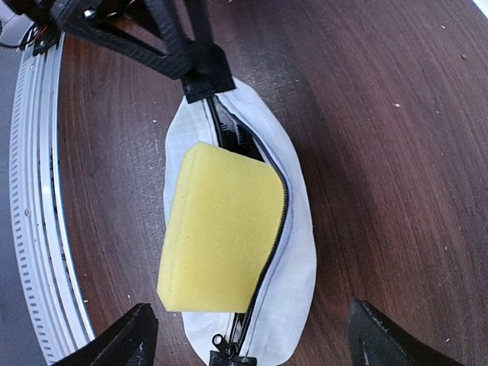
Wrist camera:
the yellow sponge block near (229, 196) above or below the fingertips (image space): above
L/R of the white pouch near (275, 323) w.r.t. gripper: right
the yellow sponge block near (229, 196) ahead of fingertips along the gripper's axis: 2.2 inches
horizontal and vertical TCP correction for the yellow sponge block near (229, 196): left by 0.4 inches / up by 1.0 inches
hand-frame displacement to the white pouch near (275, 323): right by 0.5 inches / down by 1.4 inches / forward by 0.9 inches
